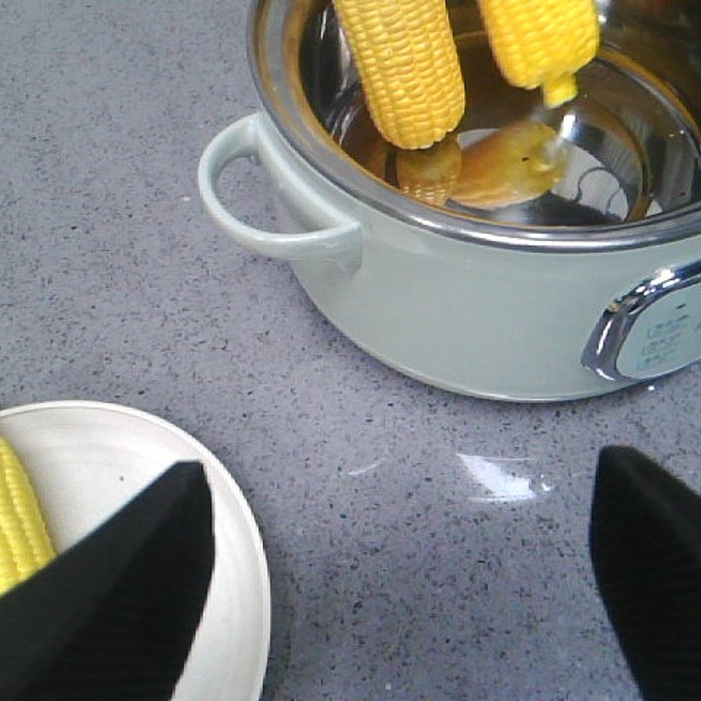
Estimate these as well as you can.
(1) Which side edge of the frame is the cream plate at x=91, y=453 closest to: right or left? Format: JSON
Solution: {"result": "left"}
(2) Which side of the cream plate at x=91, y=453 do I nudge, left or right, so it ends up closer to the middle of the image? Format: JSON
Solution: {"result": "left"}
